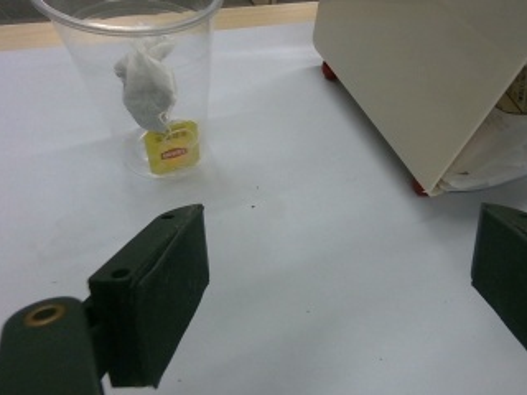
What's the depth of the yellow tag seen at (170, 145) in this frame? A rough figure will do.
Answer:
Roughly 19 cm.
I'd like to know the width of the yellow tag seen at (170, 145). A rough figure will do.
Answer:
About 3 cm.
